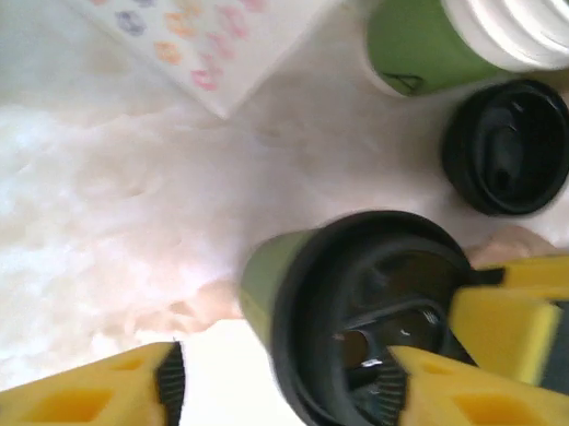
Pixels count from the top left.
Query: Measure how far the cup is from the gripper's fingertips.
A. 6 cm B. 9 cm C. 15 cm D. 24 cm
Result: A
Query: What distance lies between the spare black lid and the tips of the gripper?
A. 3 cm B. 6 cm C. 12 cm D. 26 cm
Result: D
